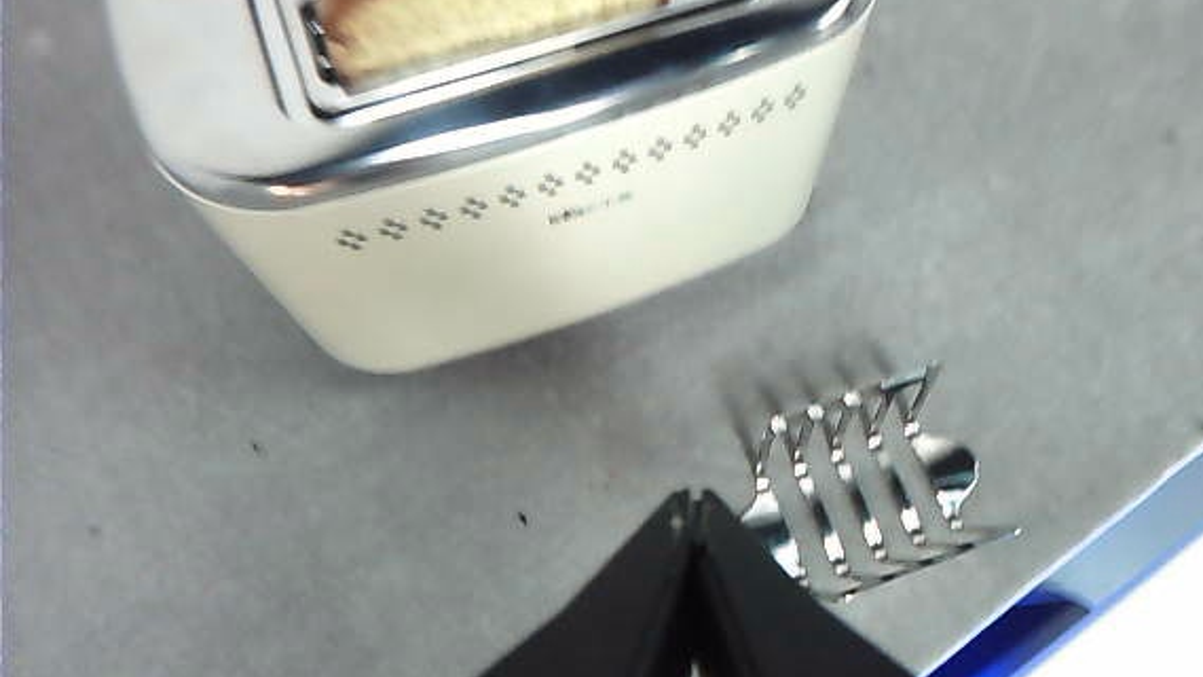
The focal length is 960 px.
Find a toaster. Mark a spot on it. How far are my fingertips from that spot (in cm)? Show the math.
Where the fingertips would meet: pixel (691, 521), depth: about 13.3 cm
Toaster: pixel (461, 208), depth: about 31.1 cm
Ahead = object depth - fingertip depth = 31.1 - 13.3 = 17.8 cm
Right of the fingertips: about -7.5 cm
Down from the fingertips: about -6.5 cm
Straight-line distance = sqrt(ahead^2 + right^2 + down^2) = sqrt(17.8^2 + (-7.5)^2 + (-6.5)^2) = 20.4 cm
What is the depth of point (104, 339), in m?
0.445
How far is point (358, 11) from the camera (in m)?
0.269
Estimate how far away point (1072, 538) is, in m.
0.434
